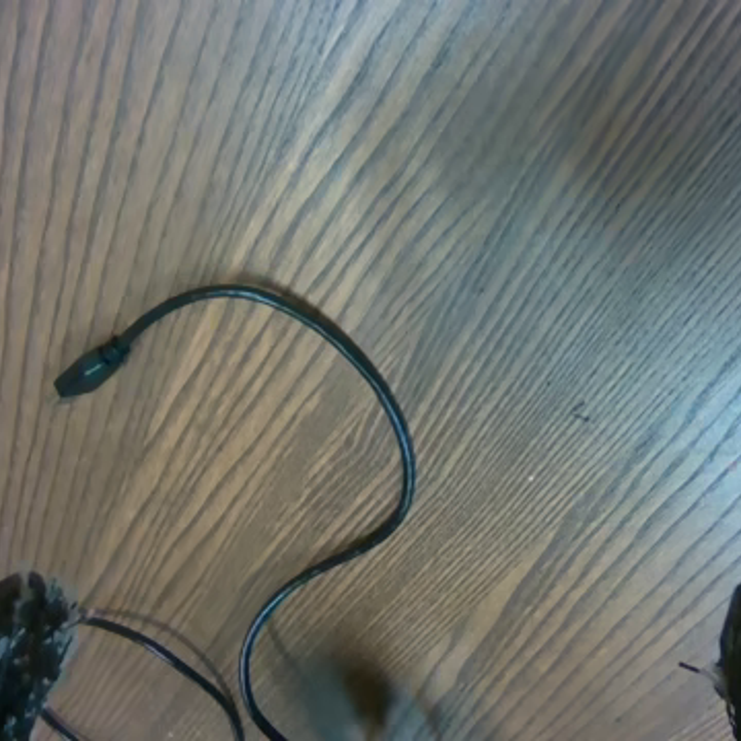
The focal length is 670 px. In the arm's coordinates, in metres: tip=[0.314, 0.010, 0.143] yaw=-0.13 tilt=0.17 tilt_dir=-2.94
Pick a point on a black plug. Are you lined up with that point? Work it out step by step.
Black plug: at (99, 361)
Going straight down, the gripper lands at: (476, 263)
Offset right in the picture ≈ -0.153 m
Offset up in the picture ≈ -0.051 m
Picture right, in the arm's axes = (cos(yaw), sin(yaw)) = (cos(-0.13), sin(-0.13)) = (0.992, -0.130)
Picture up, in the arm's axes = (-sin(yaw), cos(yaw)) = (0.130, 0.992)
Move = offset right × picture right + offset up × picture up = -0.153 × (0.992, -0.130) + (-0.051) × (0.130, 0.992) = (-0.158, -0.031) m
Target = tip + move = (0.314, 0.010) + (-0.158, -0.031) = (0.156, -0.021) m
Distance to move = √((-0.158)² + (-0.031)²) = 0.161 m
Lined up (within 0.02 m)? 0.161 ≥ 0.02, so no
